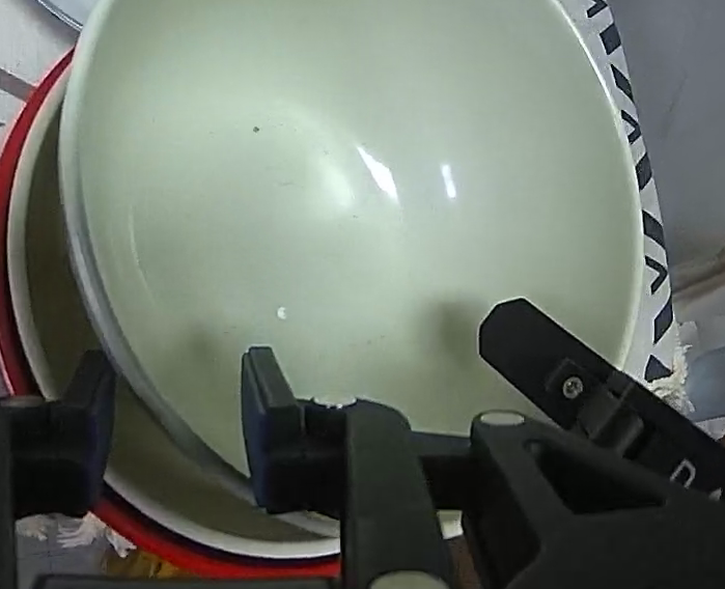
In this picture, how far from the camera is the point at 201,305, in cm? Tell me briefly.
In camera coordinates, the point at 201,305 has a depth of 18.2 cm.

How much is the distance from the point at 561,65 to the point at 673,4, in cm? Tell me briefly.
The straight-line distance between the point at 561,65 and the point at 673,4 is 88.6 cm.

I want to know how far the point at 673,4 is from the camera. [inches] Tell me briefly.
In this image, the depth of the point at 673,4 is roughly 36.6 in.

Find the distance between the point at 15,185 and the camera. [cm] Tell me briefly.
The point at 15,185 sits 15.1 cm from the camera.

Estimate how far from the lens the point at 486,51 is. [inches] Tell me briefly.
The point at 486,51 lies at roughly 7.7 in from the camera.

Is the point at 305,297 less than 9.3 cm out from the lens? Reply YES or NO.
NO.

